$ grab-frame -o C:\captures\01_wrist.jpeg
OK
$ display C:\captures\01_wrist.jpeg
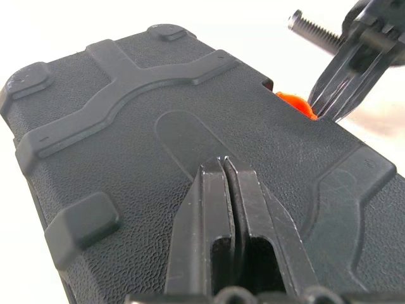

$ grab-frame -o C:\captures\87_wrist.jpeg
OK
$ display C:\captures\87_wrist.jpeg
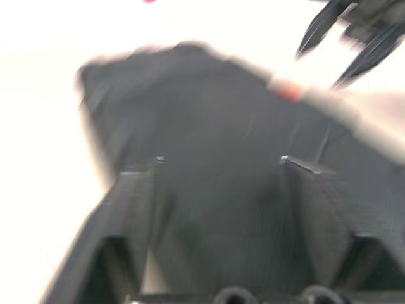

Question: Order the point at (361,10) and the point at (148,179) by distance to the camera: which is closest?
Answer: the point at (148,179)

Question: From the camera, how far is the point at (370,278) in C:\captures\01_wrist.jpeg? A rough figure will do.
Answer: 4 inches

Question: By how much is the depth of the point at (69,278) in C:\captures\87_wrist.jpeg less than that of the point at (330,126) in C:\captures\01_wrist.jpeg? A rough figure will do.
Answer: 3 inches

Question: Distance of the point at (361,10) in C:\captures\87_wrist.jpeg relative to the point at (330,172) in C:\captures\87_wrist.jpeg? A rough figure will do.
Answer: 8 inches

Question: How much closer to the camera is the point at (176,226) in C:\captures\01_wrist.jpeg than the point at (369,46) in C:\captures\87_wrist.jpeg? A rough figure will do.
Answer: 5 inches

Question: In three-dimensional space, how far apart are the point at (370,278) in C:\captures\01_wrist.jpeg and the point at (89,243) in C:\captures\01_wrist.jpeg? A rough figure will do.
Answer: 4 inches

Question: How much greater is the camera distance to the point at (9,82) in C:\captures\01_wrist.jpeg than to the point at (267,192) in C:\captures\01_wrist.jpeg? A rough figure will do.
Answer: 3 inches

